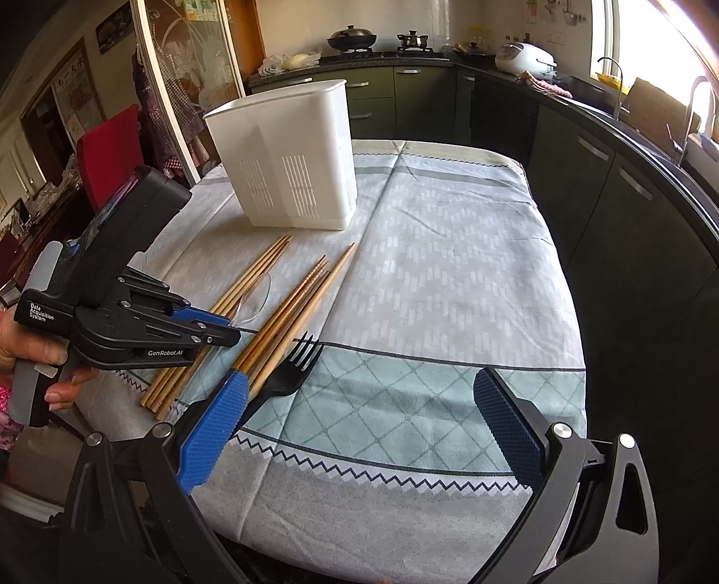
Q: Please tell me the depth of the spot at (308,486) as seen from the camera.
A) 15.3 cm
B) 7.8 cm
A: A) 15.3 cm
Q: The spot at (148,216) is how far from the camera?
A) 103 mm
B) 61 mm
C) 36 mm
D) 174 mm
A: A) 103 mm
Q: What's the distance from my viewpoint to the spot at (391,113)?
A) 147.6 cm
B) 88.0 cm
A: A) 147.6 cm
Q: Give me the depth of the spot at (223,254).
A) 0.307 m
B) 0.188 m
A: A) 0.307 m
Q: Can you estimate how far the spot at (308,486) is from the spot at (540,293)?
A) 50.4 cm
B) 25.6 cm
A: B) 25.6 cm
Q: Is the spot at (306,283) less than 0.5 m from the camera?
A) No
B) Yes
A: B) Yes
